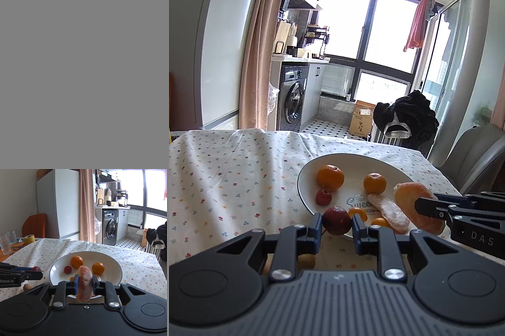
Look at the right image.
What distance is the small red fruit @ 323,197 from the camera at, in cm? Approximately 28.0 centimeters.
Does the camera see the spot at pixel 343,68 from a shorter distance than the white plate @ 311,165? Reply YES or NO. NO
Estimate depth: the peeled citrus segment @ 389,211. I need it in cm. The peeled citrus segment @ 389,211 sits about 26.9 centimeters away.
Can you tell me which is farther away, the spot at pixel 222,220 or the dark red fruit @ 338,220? The more distant is the spot at pixel 222,220.
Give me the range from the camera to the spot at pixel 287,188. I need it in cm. That's 31.3 centimeters.
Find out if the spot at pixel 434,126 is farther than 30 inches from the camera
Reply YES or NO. YES
